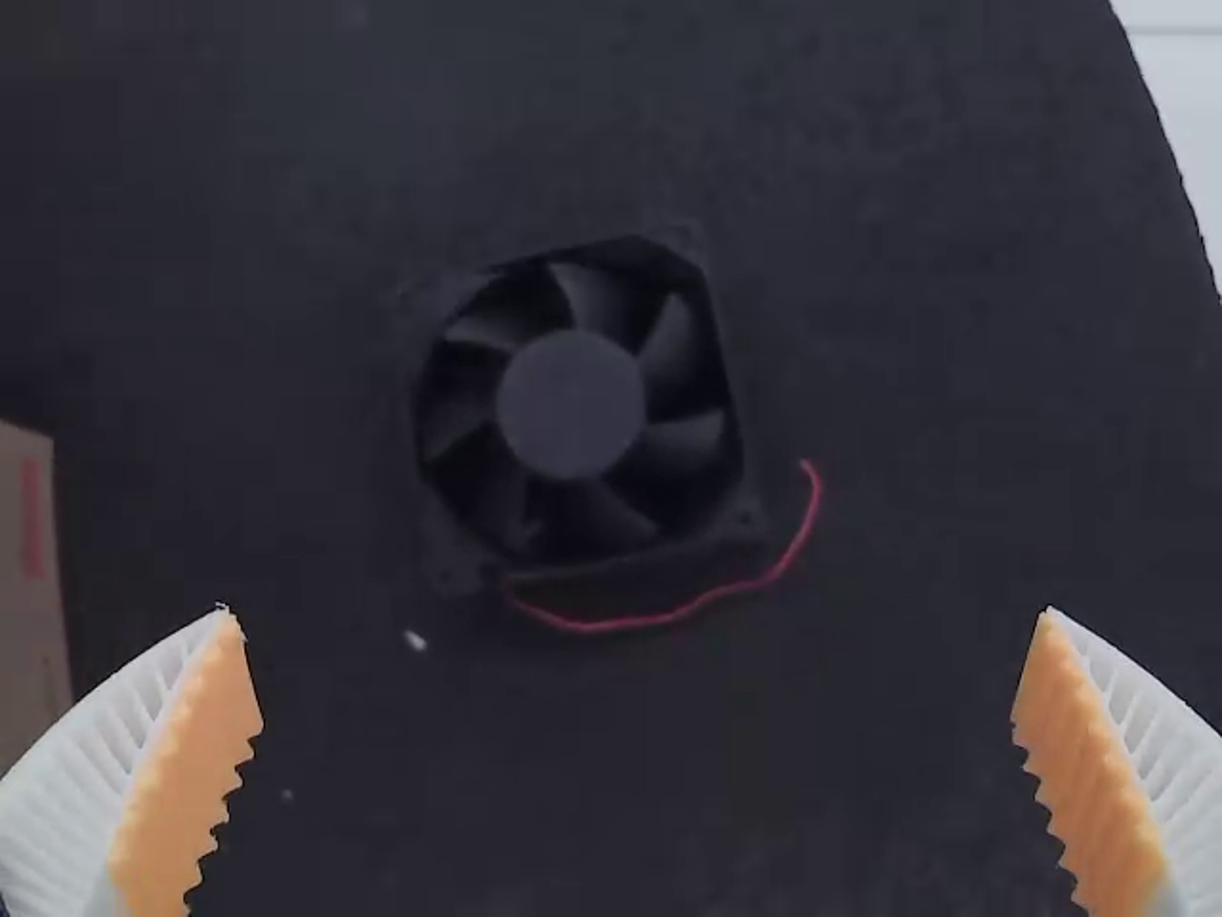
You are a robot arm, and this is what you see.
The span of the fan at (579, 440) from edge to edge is 92 mm.
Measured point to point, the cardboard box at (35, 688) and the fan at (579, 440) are 212 mm apart.
